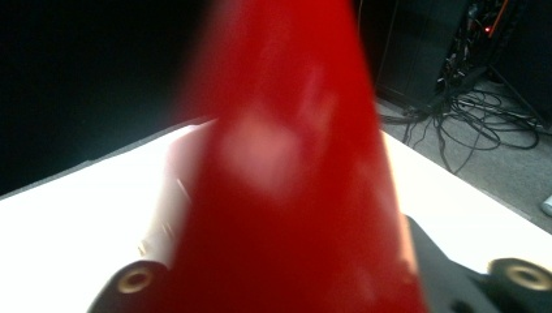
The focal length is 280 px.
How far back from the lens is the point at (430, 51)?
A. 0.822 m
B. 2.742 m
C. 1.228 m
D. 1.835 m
C
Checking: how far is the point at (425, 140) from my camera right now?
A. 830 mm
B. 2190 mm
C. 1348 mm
C
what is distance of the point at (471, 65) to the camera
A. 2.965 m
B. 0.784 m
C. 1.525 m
C
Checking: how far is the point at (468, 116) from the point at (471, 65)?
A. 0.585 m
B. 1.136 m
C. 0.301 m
C
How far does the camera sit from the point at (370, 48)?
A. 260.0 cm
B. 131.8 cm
B
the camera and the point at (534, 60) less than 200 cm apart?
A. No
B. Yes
B
